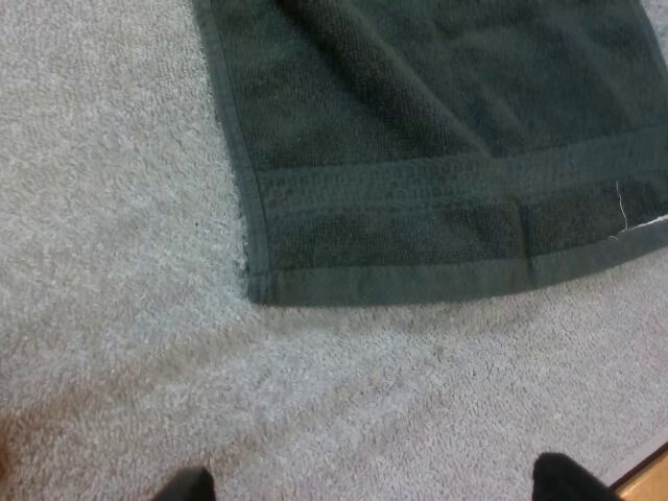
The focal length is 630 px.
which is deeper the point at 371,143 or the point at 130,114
The point at 371,143

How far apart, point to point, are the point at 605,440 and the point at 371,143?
16.9 cm

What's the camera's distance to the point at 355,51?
27.9 cm

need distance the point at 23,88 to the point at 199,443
14.3 cm

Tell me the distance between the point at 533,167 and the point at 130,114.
18.4 cm

